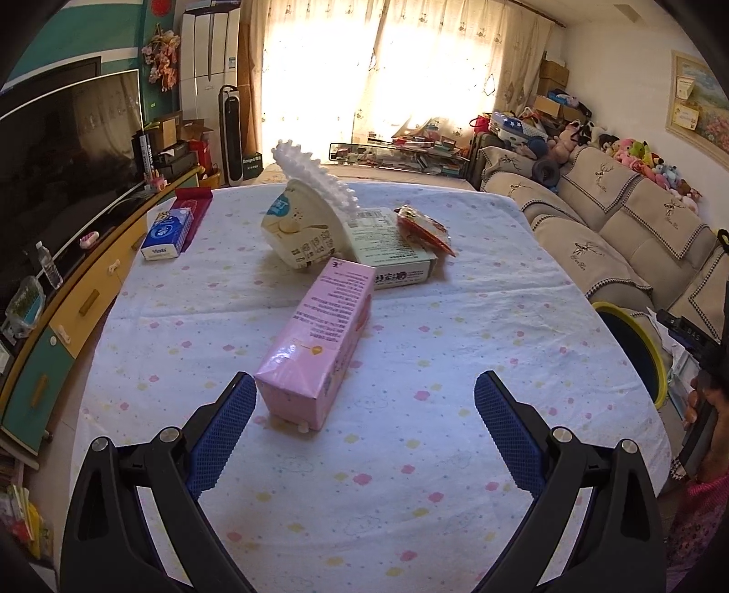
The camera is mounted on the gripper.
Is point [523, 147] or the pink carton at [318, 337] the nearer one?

the pink carton at [318, 337]

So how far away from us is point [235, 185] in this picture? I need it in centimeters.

approx. 211.6 centimeters

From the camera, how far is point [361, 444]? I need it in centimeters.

approx. 16.6 centimeters

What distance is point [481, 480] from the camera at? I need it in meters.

approx. 0.148 meters

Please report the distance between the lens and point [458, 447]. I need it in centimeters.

approx. 16.7 centimeters

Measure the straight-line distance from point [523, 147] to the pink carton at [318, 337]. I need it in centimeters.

approx. 242.0 centimeters

